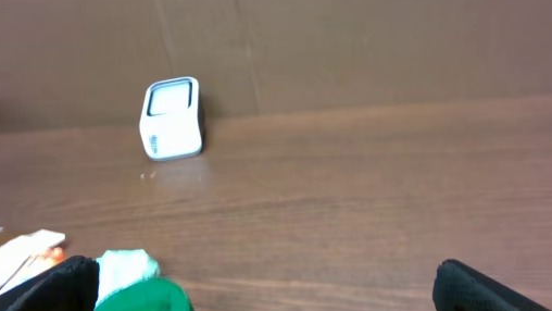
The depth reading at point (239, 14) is 22 in.
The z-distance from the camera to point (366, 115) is 23 in.
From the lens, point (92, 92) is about 28 in away.
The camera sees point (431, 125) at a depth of 20 in.
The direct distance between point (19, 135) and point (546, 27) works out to 39 in.
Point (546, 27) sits 20 in from the camera.
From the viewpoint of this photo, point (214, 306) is 12 in away.
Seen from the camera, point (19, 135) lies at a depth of 29 in.
